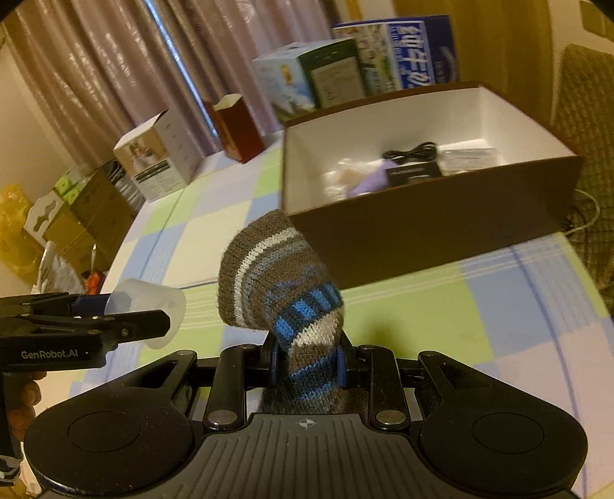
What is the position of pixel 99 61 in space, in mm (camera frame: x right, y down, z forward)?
(-1121, -1108, 955)

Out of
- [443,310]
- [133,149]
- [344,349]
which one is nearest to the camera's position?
[344,349]

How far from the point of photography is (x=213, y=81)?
1.188 metres

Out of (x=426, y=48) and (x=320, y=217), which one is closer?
(x=320, y=217)

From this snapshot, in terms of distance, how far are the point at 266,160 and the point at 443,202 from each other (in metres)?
0.450

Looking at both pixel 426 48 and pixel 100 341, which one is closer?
pixel 100 341

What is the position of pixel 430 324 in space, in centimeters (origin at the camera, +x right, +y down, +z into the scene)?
(12.6, 6.0, 26.5)

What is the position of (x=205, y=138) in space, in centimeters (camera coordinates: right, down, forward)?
(-54.8, -69.7, 141.2)

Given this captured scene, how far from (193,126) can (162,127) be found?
946 millimetres

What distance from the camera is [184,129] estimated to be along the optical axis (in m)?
0.663

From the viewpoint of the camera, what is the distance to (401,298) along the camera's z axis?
29.6cm

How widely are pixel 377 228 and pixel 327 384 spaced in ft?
0.604

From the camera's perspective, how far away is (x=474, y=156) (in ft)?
1.128

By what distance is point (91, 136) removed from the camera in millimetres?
1326

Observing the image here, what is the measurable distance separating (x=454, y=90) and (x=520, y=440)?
48.9 cm

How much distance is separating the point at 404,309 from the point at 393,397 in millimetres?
238

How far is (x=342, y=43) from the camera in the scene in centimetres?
40.1

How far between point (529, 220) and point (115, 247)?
1.452 meters

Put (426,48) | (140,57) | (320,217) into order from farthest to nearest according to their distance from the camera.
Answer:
(140,57), (426,48), (320,217)

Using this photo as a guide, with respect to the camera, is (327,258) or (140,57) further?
(140,57)

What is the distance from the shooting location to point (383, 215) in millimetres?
247

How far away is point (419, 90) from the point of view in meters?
0.362

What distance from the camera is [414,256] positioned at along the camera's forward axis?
290mm
